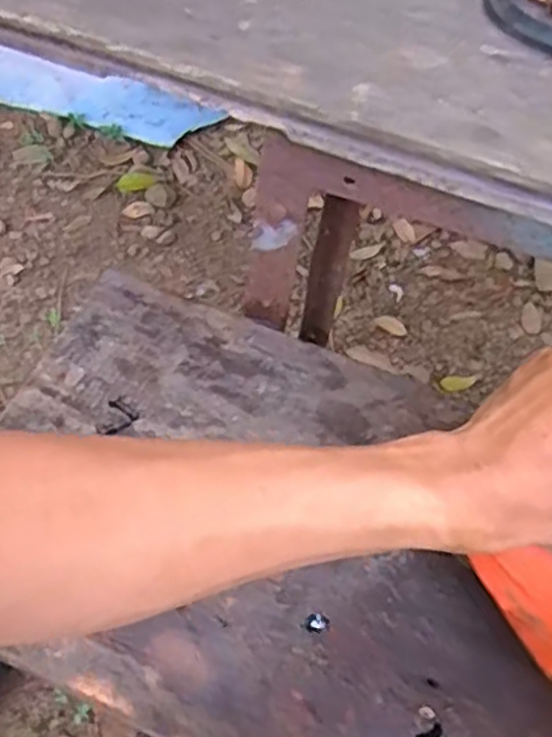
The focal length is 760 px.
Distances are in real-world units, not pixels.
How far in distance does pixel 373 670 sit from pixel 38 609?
259 millimetres

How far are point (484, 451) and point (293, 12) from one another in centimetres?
32.4

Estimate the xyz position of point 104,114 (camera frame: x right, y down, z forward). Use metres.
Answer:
(-0.320, -0.473, 1.383)

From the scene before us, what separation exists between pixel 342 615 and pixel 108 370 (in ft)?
0.768

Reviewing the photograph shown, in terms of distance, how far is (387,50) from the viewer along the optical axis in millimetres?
482

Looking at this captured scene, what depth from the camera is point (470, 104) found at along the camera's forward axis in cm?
45.7

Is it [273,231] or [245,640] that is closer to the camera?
[245,640]

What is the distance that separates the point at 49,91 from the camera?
1.347 meters

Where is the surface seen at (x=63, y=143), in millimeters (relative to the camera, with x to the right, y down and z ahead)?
(-385, -408, 1345)

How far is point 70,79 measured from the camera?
1328 millimetres

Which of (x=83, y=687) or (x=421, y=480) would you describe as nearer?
(x=421, y=480)

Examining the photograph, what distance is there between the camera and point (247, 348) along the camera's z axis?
579mm

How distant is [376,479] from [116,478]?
0.340ft

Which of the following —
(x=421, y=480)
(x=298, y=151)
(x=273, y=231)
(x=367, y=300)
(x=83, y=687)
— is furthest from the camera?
(x=367, y=300)

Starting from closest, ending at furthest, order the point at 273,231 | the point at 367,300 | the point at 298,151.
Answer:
the point at 298,151 → the point at 273,231 → the point at 367,300

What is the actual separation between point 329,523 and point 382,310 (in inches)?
37.56

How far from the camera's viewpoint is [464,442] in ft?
1.092

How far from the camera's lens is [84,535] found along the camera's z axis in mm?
261

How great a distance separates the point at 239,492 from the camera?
0.286m

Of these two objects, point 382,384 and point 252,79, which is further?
point 382,384

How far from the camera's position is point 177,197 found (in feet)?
4.331

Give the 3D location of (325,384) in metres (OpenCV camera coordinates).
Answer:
(0.036, 0.012, 0.567)

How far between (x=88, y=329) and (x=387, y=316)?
0.713 m
